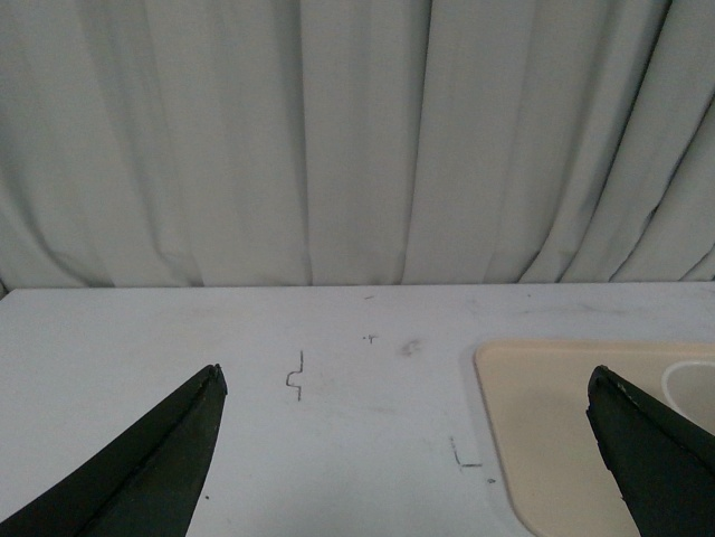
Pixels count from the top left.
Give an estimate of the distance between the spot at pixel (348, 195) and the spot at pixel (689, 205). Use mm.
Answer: 409mm
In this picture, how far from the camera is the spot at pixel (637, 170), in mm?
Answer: 494mm
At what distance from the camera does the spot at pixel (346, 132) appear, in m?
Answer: 0.464m
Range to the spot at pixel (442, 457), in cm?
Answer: 37.7cm
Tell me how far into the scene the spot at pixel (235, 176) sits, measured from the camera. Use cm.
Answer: 49.3cm
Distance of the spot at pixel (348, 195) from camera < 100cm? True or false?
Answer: True
